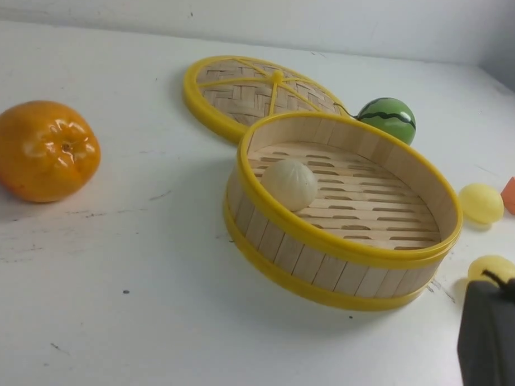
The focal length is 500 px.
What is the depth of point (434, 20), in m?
1.012
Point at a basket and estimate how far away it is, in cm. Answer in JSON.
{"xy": [352, 251], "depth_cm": 38.6}
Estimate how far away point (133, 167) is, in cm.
48.5
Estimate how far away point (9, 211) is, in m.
0.393
